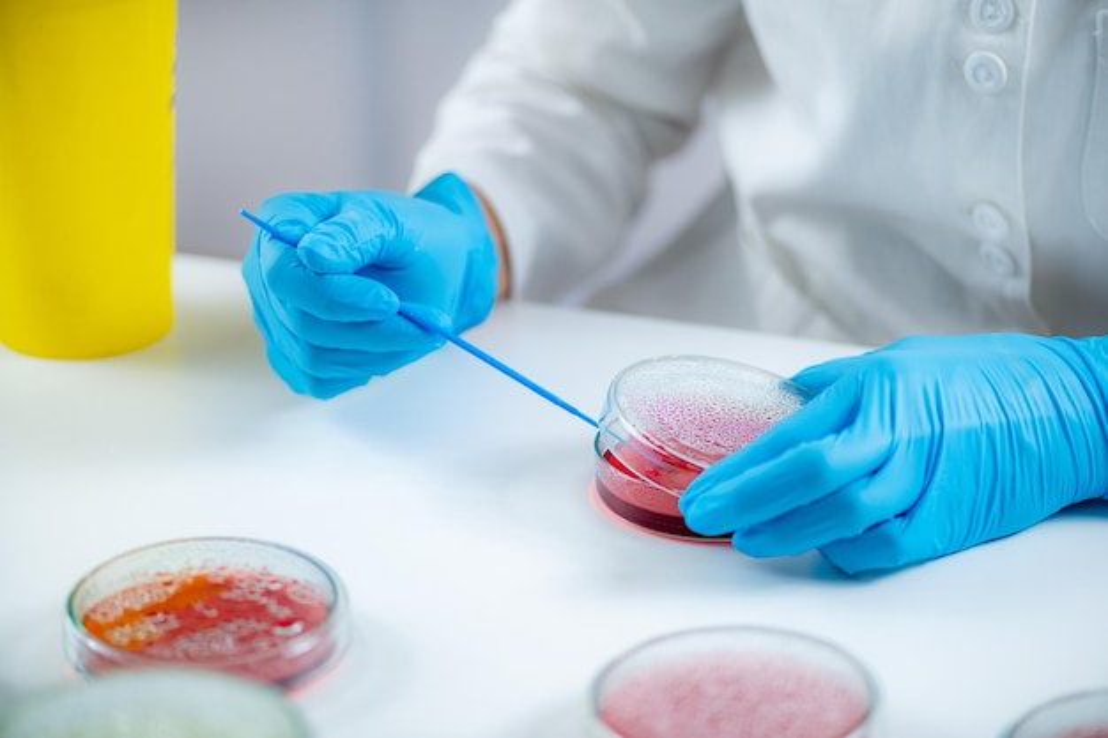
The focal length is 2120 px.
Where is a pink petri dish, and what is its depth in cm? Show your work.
Pixel: (209, 613)
Opposite edges: (68, 609), (344, 613)
Size in the image = √((344 − 68)² + (613 − 609)²) = 276 px
Real size ≈ 9.5 cm
Distance = focal length × real size ÷ size in the image = 2120 × 9.5 ÷ 276 = 73.0 cm
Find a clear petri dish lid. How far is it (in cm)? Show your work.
Pixel: (691, 413)
Opposite edges: (599, 432), (806, 390)
Size in the image = √((806 − 599)² + (432 − 390)²) = 211 px
Real size ≈ 8.4 cm
Distance = focal length × real size ÷ size in the image = 2120 × 8.4 ÷ 211 = 84.4 cm
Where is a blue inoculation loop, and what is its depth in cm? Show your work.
Pixel: (448, 335)
Opposite edges: (239, 211), (597, 423)
Size in the image = √((597 − 239)² + (423 − 211)²) = 416 px
Real size ≈ 17.4 cm
Distance = focal length × real size ÷ size in the image = 2120 × 17.4 ÷ 416 = 88.7 cm
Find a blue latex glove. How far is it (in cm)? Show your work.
Pixel: (367, 280)
Opposite edges: (257, 324), (487, 230)
Size in the image = √((487 − 257)² + (324 − 230)²) = 248 px
Real size ≈ 10.6 cm
Distance = focal length × real size ÷ size in the image = 2120 × 10.6 ÷ 248 = 90.6 cm
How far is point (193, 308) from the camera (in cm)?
102.6
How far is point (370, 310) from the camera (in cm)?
88.5
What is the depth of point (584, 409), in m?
0.911
